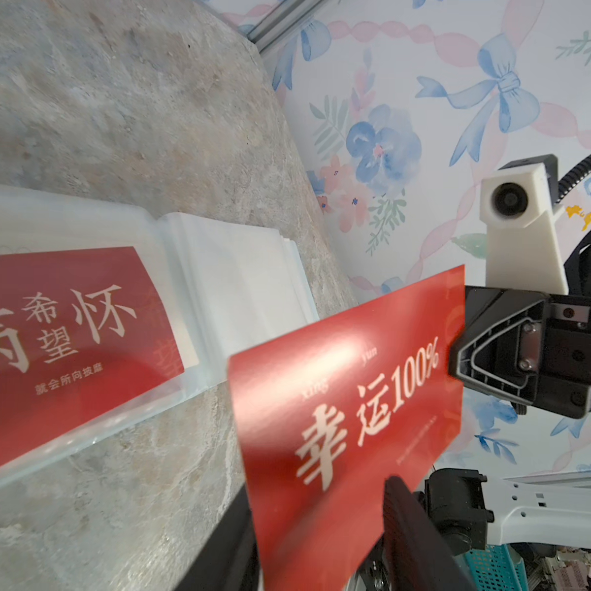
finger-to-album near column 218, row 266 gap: 0.257 meters
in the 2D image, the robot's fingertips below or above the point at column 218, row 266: below
